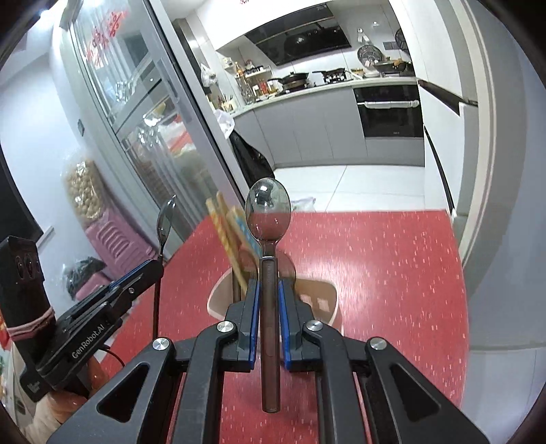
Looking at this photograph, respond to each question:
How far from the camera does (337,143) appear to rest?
1.74 meters

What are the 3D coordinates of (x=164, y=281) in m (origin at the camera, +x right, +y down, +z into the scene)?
(-0.299, 0.140, 0.547)

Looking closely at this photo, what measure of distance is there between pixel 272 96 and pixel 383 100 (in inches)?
45.35

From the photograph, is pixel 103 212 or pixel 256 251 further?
pixel 103 212

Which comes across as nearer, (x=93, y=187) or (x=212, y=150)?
(x=212, y=150)

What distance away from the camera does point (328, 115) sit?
1.58 meters

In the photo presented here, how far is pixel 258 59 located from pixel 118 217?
2.22m

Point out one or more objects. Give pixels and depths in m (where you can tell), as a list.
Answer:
- white wall [504,171]
- like spoon [268,212]: 0.137 m
- holder [321,304]: 0.247 m

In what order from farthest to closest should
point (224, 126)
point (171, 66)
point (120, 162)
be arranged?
point (120, 162)
point (224, 126)
point (171, 66)

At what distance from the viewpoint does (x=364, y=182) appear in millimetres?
1545

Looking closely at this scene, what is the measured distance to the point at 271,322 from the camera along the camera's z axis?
105 millimetres

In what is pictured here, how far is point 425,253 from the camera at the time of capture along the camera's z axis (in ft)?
1.04

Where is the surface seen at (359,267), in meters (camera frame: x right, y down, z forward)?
(0.172, 0.064, 0.363)

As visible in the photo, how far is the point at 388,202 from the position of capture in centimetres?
127.7

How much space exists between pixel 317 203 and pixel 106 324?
1.56 m

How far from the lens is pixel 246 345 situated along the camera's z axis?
0.07 metres

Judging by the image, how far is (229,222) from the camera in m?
0.26

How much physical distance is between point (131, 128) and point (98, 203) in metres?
0.74
